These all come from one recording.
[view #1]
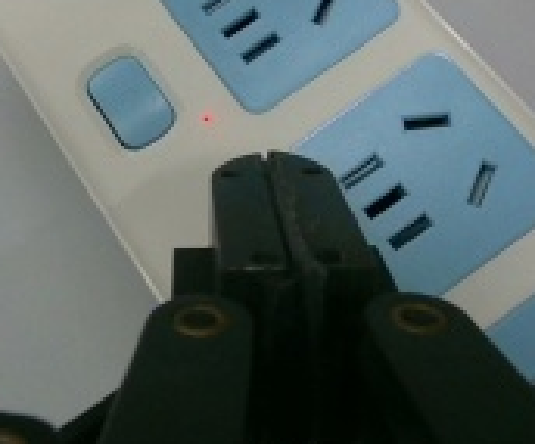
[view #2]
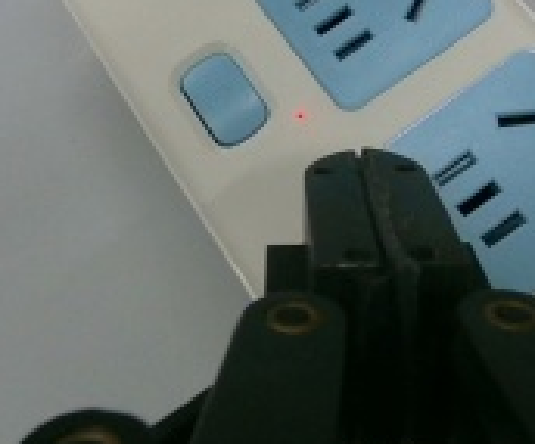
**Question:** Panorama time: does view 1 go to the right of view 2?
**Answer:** yes

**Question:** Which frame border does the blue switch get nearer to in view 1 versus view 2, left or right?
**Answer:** left

